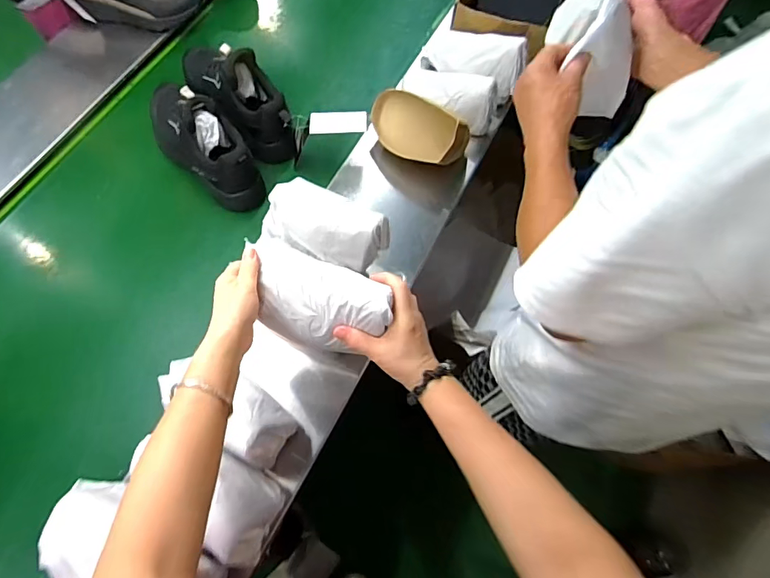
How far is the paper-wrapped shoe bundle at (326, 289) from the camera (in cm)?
50.5
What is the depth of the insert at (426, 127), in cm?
84.4
